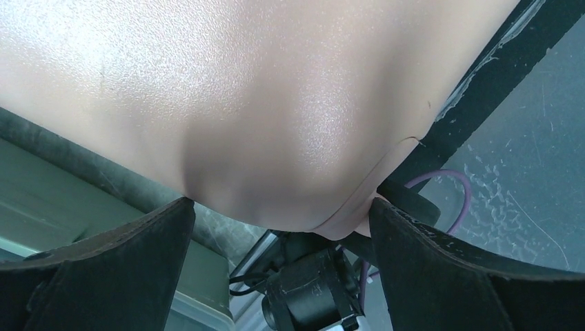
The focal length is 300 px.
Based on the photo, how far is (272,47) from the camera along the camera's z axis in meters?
0.100

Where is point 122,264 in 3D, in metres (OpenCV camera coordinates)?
(-0.050, 0.028, 0.086)

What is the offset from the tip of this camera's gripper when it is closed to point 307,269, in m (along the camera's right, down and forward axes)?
(0.020, 0.074, 0.116)

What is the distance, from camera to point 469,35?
10.7 centimetres

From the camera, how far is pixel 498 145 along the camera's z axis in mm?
362

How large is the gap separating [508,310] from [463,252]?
27 mm

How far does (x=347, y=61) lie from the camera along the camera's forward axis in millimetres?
102

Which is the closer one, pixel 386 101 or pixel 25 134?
pixel 386 101

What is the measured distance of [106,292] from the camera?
0.079 meters

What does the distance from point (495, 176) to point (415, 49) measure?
356 mm

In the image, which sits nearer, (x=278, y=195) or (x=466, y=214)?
(x=278, y=195)

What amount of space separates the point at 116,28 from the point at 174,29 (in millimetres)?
19

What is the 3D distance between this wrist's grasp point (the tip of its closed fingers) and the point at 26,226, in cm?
21.3

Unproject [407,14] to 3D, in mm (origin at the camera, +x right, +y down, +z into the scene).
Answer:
(38, -50, 97)

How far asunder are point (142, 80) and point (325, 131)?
69mm

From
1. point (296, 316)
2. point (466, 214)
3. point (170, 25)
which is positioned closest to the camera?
point (170, 25)

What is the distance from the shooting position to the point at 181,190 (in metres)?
0.132

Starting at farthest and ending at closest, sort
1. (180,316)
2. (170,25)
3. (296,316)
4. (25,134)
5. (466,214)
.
(466,214) → (25,134) → (180,316) → (296,316) → (170,25)

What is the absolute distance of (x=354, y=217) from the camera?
0.465 ft

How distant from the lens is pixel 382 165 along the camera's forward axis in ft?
0.405

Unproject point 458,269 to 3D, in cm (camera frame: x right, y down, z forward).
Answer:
(3.8, 2.4, 6.8)

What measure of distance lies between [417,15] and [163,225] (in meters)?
0.117

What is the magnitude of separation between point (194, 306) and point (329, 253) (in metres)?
0.136

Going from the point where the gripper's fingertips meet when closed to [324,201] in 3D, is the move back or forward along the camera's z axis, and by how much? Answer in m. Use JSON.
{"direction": "back", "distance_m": 0.022}

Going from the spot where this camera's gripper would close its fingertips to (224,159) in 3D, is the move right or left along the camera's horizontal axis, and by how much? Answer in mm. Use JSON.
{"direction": "left", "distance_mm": 20}

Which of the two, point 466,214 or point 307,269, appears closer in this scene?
point 307,269

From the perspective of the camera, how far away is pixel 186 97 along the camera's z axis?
0.107 m
